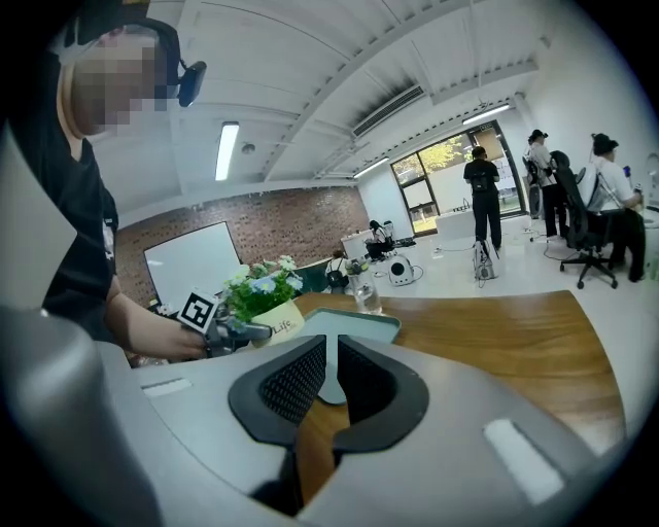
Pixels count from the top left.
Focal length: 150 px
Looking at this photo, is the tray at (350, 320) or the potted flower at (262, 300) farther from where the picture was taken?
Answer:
The tray, by depth.
